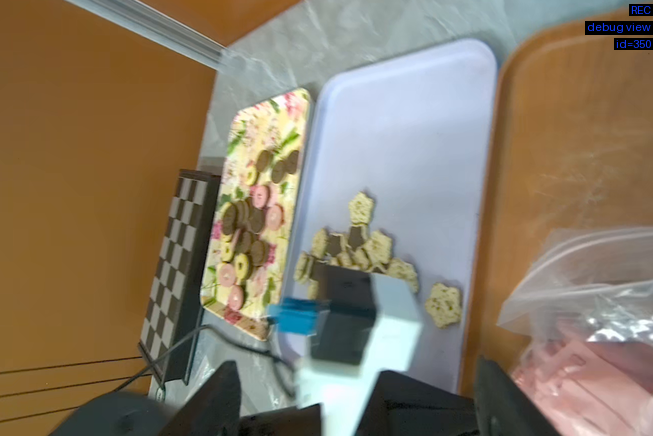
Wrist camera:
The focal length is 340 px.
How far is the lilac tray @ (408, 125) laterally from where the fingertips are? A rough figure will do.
Right: 46 mm

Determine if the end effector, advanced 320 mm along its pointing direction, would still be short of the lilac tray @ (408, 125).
No

